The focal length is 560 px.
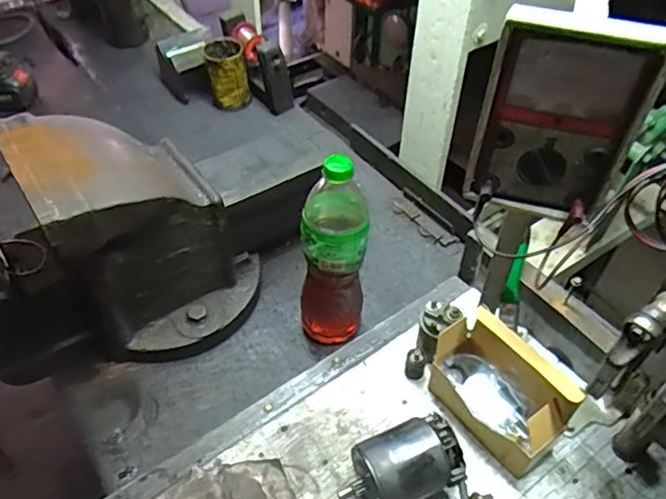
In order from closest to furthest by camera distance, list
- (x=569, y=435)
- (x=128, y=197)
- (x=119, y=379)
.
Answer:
(x=128, y=197) < (x=569, y=435) < (x=119, y=379)

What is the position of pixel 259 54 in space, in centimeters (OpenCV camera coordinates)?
(-13.7, -36.2, 104.2)

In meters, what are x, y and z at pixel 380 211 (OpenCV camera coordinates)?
(0.079, -0.063, 0.943)

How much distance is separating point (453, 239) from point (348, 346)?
0.27 m

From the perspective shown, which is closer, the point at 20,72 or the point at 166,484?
the point at 166,484

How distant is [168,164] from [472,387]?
1.428 ft

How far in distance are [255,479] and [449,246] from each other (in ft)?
1.50

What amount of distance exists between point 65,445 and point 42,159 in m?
1.22

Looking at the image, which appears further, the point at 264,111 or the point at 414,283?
the point at 264,111

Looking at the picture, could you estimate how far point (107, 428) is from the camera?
0.65 m

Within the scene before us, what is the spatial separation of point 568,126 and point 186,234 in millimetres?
419

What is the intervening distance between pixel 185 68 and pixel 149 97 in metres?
0.09

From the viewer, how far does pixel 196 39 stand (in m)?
1.12

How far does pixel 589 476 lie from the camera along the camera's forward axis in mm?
596

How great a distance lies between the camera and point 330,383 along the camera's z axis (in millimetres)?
674

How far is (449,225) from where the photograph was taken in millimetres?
881

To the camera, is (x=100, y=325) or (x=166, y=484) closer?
(x=166, y=484)

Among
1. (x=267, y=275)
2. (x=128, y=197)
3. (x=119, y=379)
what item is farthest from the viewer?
(x=267, y=275)

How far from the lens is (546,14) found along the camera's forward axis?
42.7 cm

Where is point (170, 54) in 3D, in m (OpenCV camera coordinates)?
(-0.321, -0.384, 1.107)

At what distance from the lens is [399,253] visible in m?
0.87

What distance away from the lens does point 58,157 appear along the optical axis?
585mm

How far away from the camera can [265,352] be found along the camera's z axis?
2.421ft
